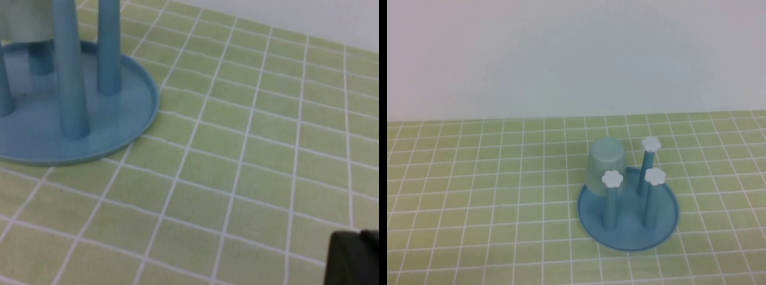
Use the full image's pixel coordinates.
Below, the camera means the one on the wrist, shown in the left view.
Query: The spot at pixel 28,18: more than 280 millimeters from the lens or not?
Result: Yes.
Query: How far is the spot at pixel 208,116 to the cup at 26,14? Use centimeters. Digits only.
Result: 18
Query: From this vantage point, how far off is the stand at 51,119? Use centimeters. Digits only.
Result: 37
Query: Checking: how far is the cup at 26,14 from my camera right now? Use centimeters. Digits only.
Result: 35
